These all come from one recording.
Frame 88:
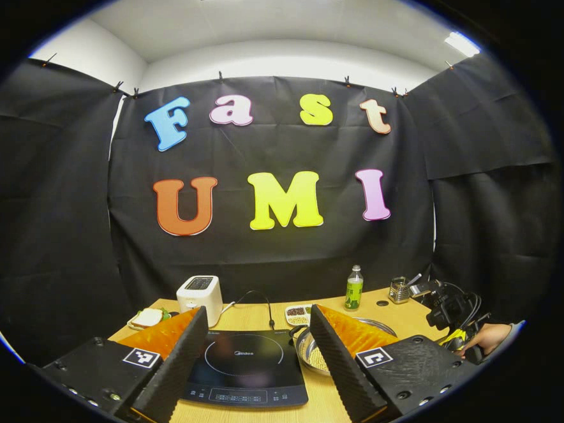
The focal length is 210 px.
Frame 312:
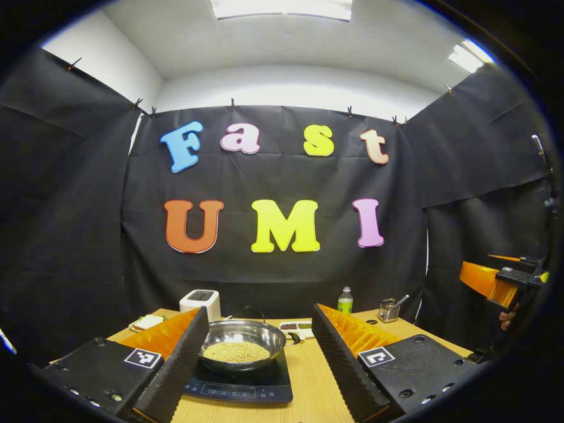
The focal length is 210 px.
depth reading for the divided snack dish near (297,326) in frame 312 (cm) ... 68.6
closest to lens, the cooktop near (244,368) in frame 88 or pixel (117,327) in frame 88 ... cooktop near (244,368) in frame 88
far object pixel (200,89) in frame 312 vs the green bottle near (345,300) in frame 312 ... pixel (200,89) in frame 312
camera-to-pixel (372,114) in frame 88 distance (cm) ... 104.0
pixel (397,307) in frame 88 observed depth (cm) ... 60.6
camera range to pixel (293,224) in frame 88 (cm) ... 94.4
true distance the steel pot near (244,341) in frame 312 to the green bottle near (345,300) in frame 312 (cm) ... 40.9
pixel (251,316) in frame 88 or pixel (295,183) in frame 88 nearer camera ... pixel (251,316) in frame 88
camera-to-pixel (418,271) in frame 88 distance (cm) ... 91.7
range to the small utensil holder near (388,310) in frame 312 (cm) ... 65.5
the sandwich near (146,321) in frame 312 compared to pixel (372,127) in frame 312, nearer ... sandwich near (146,321) in frame 312
